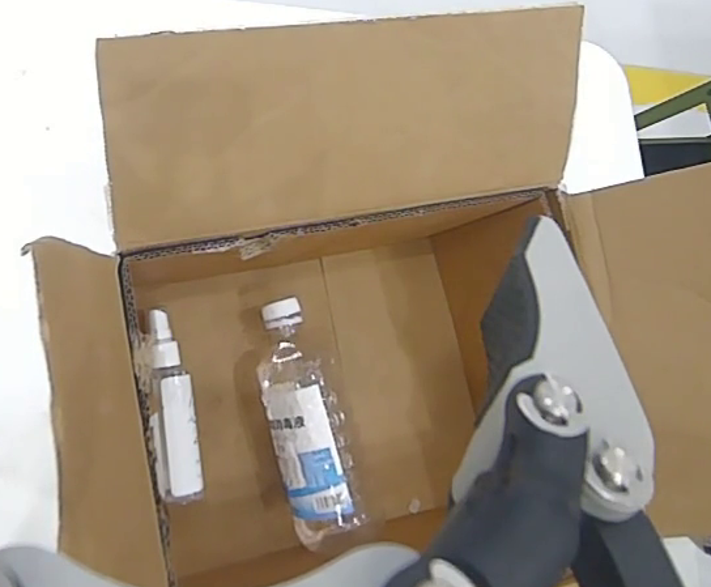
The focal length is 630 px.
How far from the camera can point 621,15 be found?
1.639 m

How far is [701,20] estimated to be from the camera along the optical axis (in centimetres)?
175.3

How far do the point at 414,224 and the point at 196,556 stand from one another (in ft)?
0.973

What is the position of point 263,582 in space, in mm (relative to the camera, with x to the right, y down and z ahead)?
(-66, 203, 468)

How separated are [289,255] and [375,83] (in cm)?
17.3

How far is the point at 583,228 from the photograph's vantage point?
459mm

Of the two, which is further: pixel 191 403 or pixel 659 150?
pixel 659 150

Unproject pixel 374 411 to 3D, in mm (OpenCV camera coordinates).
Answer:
(14, 96, 557)

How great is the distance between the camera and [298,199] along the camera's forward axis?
36.9cm

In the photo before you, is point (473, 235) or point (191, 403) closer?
point (191, 403)

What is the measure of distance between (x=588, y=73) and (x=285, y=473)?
52.0cm

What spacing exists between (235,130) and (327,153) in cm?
5.8

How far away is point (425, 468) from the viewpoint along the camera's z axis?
1.869 feet

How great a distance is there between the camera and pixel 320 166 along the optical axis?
0.365 m

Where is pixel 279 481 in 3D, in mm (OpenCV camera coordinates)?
(-61, 148, 520)

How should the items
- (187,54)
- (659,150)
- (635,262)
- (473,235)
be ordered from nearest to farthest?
(187,54)
(635,262)
(473,235)
(659,150)

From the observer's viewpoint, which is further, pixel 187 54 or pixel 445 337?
pixel 445 337

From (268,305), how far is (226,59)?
23.9cm

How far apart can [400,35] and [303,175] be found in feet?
0.314

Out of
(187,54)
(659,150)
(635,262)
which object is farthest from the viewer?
(659,150)

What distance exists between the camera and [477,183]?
42.2cm

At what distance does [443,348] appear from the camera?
0.591 m

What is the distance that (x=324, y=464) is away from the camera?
484 millimetres
